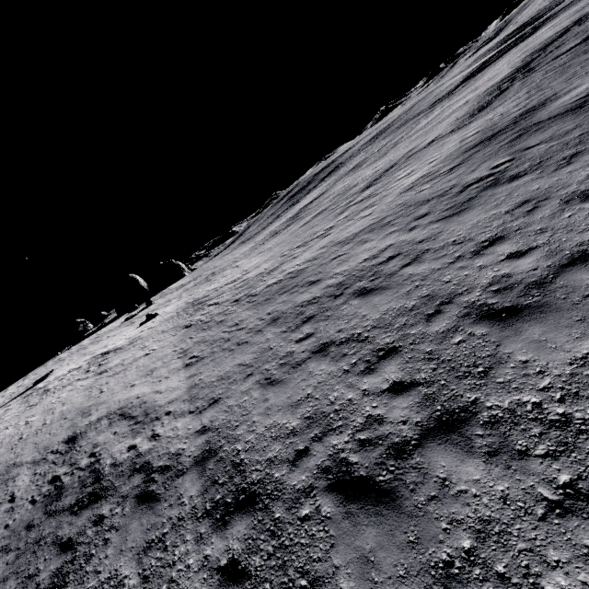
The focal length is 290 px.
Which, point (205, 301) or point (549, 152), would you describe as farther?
point (205, 301)

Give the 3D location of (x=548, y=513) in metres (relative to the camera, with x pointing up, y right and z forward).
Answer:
(-2.35, 2.73, 3.17)

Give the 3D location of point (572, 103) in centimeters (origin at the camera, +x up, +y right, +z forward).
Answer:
(756, 1103, 1166)

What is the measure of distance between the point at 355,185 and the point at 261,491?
29781 mm

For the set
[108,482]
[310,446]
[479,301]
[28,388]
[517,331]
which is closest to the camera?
[517,331]

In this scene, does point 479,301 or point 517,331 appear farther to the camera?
point 479,301

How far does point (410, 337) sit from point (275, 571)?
479cm

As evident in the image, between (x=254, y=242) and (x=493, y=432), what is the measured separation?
50.7 meters

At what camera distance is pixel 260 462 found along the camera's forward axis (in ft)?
20.4

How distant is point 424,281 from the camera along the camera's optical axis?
7.96m

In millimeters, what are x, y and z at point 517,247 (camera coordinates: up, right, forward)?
(1095, 5154, 6801)

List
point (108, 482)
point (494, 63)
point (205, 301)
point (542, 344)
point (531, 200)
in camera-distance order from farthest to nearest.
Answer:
point (494, 63)
point (205, 301)
point (108, 482)
point (531, 200)
point (542, 344)

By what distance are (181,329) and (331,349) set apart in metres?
14.9

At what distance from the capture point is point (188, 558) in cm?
537

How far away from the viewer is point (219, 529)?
18.0 ft

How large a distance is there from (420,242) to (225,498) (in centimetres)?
913

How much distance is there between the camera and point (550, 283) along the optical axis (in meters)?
5.45

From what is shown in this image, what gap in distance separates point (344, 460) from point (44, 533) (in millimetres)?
9405

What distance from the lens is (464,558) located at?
10.8 feet

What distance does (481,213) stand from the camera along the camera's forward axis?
904cm

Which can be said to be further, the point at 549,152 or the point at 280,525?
the point at 549,152

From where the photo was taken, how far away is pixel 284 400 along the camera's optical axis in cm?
741

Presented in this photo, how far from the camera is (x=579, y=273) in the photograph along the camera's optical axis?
5254 millimetres
